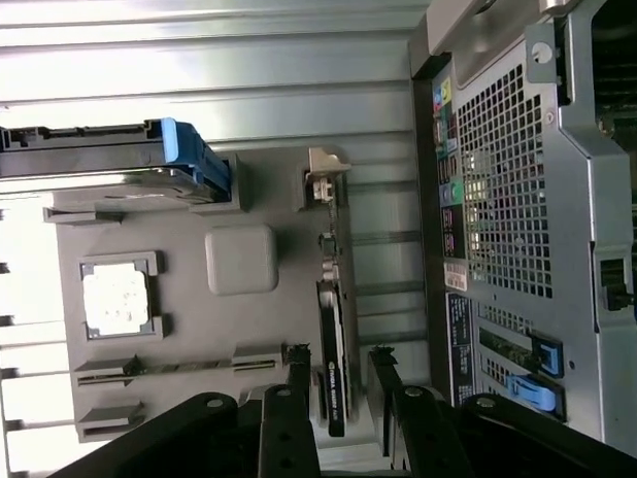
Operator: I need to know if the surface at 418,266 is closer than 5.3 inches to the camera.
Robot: No.
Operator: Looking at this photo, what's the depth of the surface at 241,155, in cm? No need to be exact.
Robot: 31 centimeters, roughly.
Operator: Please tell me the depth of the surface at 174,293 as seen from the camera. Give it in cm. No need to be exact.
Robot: About 30 centimeters.
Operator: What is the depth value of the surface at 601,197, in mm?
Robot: Maybe 155 millimeters.
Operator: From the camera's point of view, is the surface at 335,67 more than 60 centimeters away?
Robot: No.
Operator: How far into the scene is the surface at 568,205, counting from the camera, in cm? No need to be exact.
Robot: I'd say 17 centimeters.
